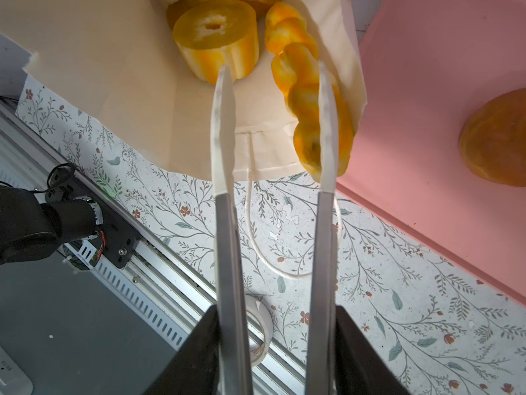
Suppose I rotate this shot 90° clockwise to make it portrait. Will the round brown bun at pixel (523, 137) sit lower or higher in the frame than the braided stick at pixel (305, 102)?

lower

Looking from the camera, should the label 'the round brown bun at pixel (523, 137) is on the left of the braided stick at pixel (305, 102)' be rejected?

yes

After a horizontal flip of this frame, like a selfie preview, where would the pink tray at pixel (442, 68) appear: right or left?

left

If you guide a person sharing the camera's view toward the pink tray at pixel (442, 68) by clock directions, with 12 straight ahead, is it closer to 9 o'clock or 3 o'clock?

3 o'clock

